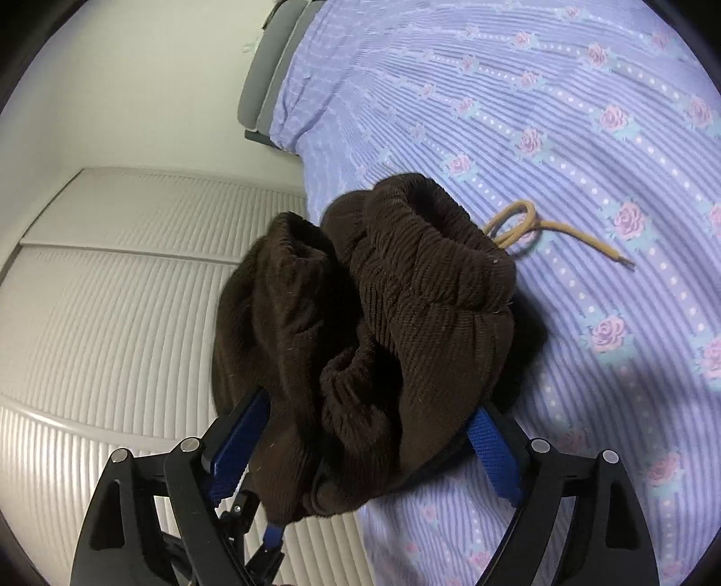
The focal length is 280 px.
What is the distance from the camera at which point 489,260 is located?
0.284ft

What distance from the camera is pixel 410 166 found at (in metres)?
0.23

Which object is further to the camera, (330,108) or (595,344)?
(330,108)

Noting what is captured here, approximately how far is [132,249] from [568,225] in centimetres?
158.3

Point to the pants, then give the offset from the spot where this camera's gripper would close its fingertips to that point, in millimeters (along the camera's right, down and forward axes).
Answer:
(383, 325), offset (7, -31, -26)

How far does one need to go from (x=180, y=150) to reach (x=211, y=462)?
7.160 ft

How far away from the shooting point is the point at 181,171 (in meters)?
1.51

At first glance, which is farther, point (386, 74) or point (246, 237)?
point (246, 237)

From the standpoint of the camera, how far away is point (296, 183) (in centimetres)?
188.4

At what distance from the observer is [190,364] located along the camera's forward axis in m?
0.88

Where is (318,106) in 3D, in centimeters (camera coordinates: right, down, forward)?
(-13.8, -64.4, 69.6)

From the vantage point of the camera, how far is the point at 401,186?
0.10 metres

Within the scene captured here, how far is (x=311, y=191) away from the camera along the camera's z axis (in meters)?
0.58

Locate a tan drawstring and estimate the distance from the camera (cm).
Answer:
(581, 236), 9.6 cm

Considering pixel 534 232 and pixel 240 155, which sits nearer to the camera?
pixel 534 232

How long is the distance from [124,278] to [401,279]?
4.548 feet

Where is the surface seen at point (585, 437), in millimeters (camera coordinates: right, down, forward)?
(102, 58, 86)

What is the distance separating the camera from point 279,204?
1757 mm

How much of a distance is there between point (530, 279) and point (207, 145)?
2.10m
